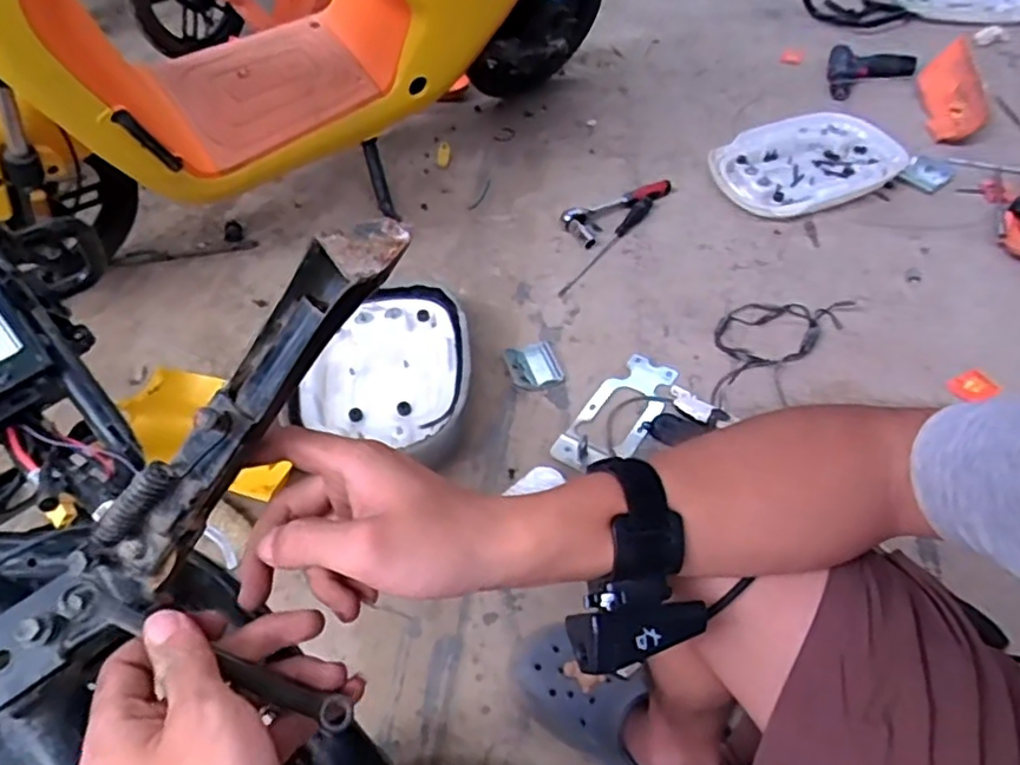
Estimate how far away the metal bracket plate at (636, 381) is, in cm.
103.4
